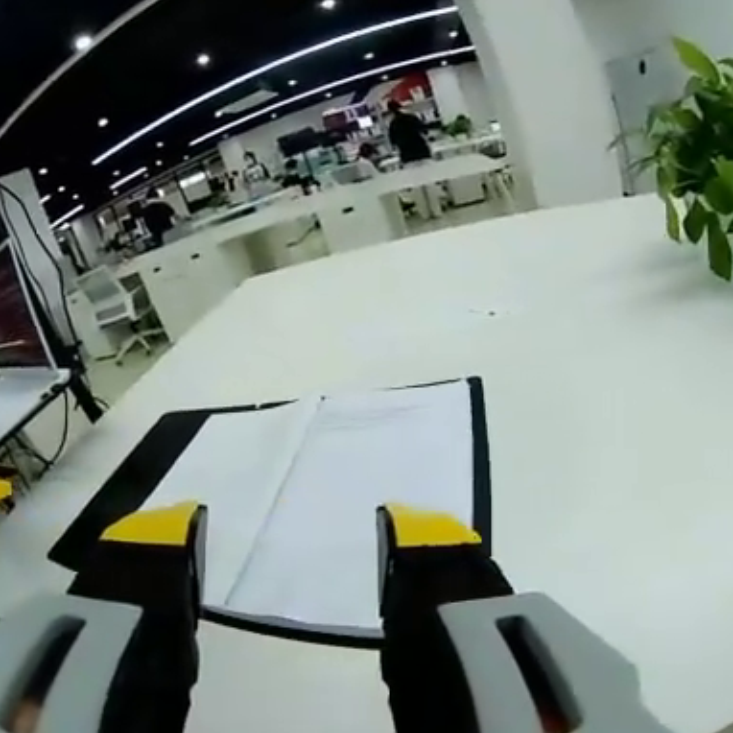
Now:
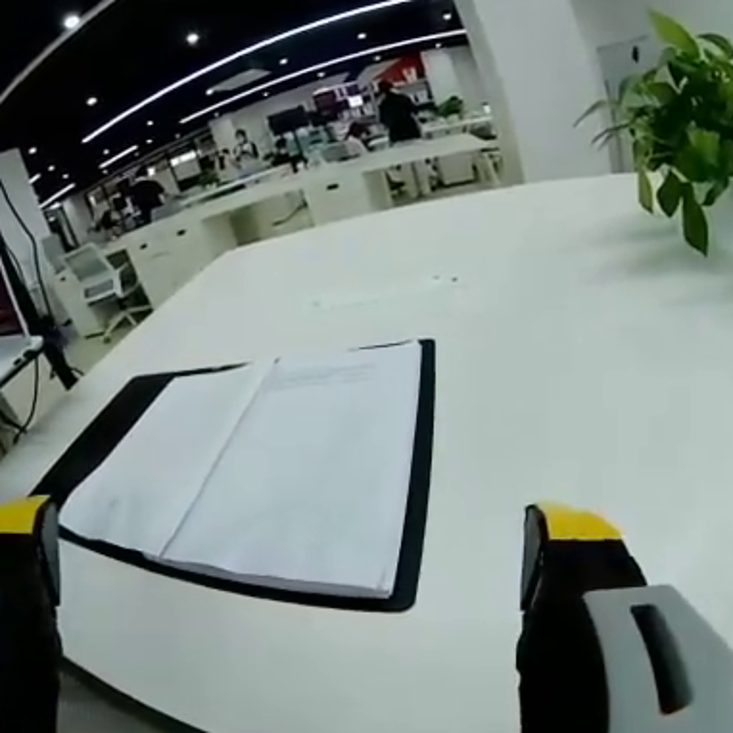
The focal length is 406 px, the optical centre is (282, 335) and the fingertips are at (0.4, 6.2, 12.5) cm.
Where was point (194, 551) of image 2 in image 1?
[261, 601]
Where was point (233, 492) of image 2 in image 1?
[297, 538]
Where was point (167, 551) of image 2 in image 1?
[231, 601]
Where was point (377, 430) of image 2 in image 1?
[437, 472]
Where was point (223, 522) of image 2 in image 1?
[291, 571]
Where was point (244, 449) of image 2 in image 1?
[303, 493]
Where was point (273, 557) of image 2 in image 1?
[348, 605]
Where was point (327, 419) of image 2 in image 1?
[385, 461]
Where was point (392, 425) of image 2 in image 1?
[448, 464]
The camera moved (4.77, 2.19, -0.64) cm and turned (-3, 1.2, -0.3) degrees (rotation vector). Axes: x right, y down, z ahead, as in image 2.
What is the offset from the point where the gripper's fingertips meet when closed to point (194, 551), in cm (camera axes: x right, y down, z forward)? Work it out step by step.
In image 1: (261, 601)
Lens distortion: too large to triangulate
Depth by eye ~ 28.6 cm
Right of the camera ~ -7.0 cm
Down from the camera ~ 17.3 cm
Offset = (right, down, depth) - fingertips = (-7.0, 17.3, 28.6) - (0.4, 6.2, 12.5) = (-7.4, 11.1, 16.1) cm
Between the fingers? no
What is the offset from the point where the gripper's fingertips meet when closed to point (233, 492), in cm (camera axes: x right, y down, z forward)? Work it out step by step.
In image 1: (297, 538)
Lens distortion: too large to triangulate
Depth by eye ~ 33.6 cm
Right of the camera ~ -4.3 cm
Down from the camera ~ 13.7 cm
Offset = (right, down, depth) - fingertips = (-4.3, 13.7, 33.6) - (0.4, 6.2, 12.5) = (-4.7, 7.5, 21.1) cm
Between the fingers? no
